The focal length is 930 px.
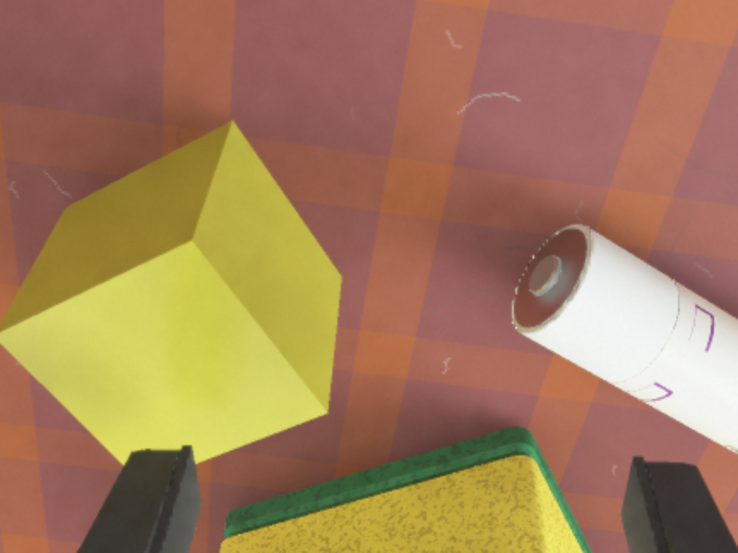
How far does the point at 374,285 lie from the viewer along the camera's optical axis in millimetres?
150

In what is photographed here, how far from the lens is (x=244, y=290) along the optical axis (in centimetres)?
11.6

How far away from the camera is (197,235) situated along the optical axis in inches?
4.34

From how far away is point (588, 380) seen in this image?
0.160 metres

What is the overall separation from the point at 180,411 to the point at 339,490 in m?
0.056

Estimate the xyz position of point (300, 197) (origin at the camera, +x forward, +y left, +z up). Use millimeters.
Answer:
(141, 10, 12)

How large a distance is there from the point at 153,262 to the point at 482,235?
5.5 cm

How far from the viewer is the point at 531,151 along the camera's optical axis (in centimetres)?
13.5

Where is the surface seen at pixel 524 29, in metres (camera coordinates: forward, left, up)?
(0.125, -0.021, 0.033)

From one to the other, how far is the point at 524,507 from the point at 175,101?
0.084 meters

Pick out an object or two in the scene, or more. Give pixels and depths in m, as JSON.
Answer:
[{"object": "battery", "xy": [702, 367], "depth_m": 0.135}, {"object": "cube", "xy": [182, 307], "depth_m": 0.114}]

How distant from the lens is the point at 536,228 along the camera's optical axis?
5.62 inches

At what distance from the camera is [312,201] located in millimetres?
141

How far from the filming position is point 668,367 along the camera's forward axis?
134 mm
